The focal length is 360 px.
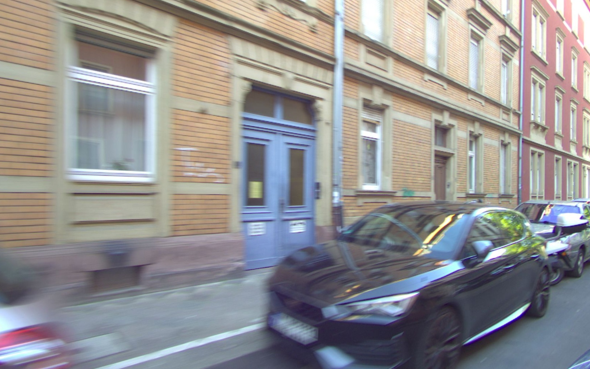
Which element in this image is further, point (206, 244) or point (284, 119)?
point (284, 119)

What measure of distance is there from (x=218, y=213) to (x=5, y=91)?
3.17m

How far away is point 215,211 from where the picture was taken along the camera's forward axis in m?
5.90

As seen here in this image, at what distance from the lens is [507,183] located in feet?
50.3

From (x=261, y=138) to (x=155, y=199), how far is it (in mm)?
2394

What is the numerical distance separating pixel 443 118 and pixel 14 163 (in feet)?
35.1

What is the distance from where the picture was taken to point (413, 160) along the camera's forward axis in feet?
32.9

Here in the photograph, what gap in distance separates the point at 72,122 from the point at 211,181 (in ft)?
6.82

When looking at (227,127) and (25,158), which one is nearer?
(25,158)

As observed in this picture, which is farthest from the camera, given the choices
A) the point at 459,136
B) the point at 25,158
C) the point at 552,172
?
the point at 552,172

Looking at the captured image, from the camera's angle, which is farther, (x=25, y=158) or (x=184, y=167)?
(x=184, y=167)

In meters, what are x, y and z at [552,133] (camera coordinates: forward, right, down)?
(19.17, 13.52, -2.57)

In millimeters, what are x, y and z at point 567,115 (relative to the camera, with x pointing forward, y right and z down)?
(21439, 15951, -3883)

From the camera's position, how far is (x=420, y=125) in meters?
10.3

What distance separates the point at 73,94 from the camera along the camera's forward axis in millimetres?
4743

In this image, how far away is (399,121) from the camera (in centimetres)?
955

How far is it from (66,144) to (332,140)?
16.3 ft

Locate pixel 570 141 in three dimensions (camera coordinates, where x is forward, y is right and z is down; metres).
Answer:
(21.87, 16.46, -2.45)

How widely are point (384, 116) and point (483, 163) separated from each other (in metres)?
6.09

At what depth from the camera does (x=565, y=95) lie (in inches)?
829

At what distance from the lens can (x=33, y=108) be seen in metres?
4.28

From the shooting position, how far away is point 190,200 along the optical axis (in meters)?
5.61

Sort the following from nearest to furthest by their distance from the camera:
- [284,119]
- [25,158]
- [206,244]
[25,158], [206,244], [284,119]
